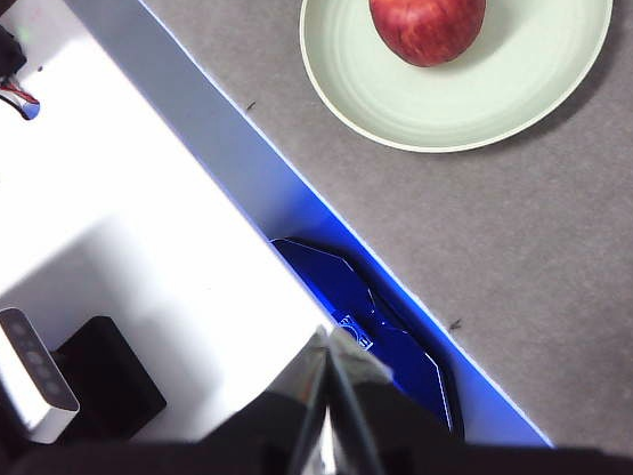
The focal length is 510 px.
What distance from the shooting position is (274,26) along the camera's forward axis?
0.401m

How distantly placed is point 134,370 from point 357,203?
0.201 m

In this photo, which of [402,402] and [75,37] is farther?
[75,37]

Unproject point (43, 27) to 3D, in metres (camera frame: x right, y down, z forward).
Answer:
(-0.240, -0.185, 0.464)

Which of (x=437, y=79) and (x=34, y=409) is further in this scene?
(x=437, y=79)

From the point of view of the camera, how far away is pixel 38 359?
1.051 feet

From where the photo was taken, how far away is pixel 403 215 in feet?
1.143

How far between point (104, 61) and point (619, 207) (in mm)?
404

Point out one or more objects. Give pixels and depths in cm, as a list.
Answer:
- apple [425,15]: 30.2 cm
- white ledge [128,258]: 39.8 cm
- plate [526,67]: 33.9 cm

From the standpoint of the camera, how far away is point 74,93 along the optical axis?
0.440m

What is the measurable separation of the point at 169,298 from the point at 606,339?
29.2 cm

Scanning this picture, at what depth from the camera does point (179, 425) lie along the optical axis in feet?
1.200

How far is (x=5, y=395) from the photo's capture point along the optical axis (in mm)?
302

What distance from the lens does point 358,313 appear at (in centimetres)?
100.0

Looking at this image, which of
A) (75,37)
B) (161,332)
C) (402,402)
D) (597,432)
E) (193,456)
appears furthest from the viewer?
(75,37)

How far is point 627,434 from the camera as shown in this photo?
0.289m

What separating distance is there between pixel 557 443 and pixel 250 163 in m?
1.047

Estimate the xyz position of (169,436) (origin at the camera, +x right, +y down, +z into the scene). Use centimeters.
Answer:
(-10.4, 14.1, 36.7)
